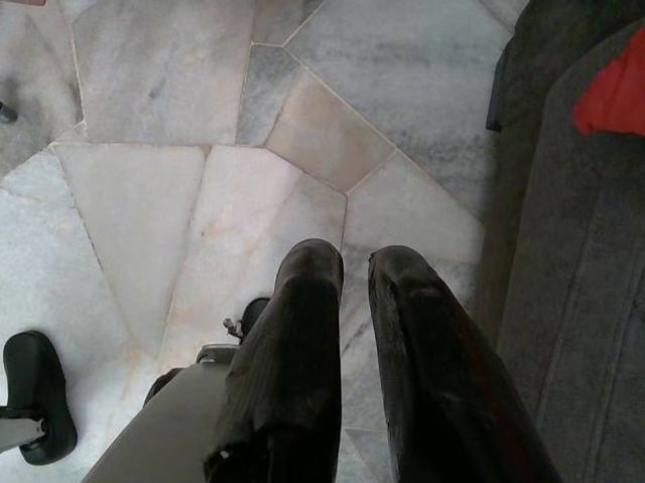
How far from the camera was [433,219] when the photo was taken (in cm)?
66.5

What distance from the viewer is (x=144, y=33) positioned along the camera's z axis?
0.642m

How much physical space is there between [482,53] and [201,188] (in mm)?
518

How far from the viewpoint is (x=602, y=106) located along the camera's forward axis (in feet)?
0.858

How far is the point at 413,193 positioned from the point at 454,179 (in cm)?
7.2

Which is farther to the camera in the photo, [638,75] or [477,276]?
[477,276]

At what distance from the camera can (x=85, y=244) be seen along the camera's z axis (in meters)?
0.621

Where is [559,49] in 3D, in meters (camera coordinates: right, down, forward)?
(0.268, -0.214, 0.452)

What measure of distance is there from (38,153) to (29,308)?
0.238 meters

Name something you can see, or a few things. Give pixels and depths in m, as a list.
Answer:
- dark sofa (574,262): 0.332 m
- marble floor (203,121): 0.642 m

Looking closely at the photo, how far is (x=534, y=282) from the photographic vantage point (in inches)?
15.01

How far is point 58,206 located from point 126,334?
223mm

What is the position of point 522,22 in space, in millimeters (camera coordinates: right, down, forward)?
(279, -302, 558)

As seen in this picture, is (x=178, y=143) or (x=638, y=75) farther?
(x=178, y=143)

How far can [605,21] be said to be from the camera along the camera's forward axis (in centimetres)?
38.9

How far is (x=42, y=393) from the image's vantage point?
23.18 inches

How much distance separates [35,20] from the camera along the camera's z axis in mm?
632

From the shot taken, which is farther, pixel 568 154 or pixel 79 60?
pixel 79 60
